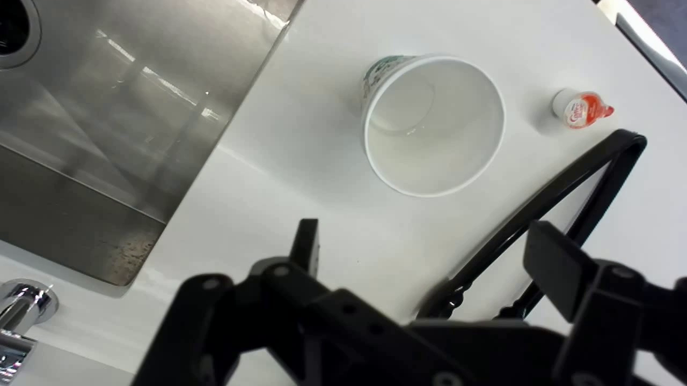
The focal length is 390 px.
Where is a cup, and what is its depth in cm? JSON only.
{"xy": [432, 101], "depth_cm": 35.5}
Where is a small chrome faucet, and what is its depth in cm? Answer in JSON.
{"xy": [29, 303], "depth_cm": 38.8}
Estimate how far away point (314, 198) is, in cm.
38.9
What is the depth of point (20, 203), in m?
0.45
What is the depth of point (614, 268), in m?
0.12
